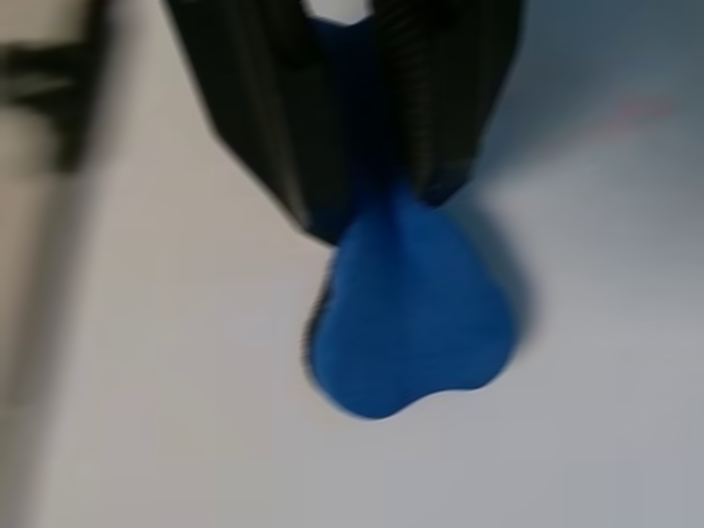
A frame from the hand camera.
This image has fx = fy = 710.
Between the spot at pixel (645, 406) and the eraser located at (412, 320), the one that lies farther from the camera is the spot at pixel (645, 406).
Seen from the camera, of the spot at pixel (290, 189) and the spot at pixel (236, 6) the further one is the spot at pixel (290, 189).
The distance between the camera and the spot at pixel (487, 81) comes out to 9.5 centimetres.
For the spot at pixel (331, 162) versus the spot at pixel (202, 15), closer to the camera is the spot at pixel (202, 15).
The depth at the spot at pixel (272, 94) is 8.7 centimetres.
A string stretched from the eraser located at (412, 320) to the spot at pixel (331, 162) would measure 4.2 centimetres.
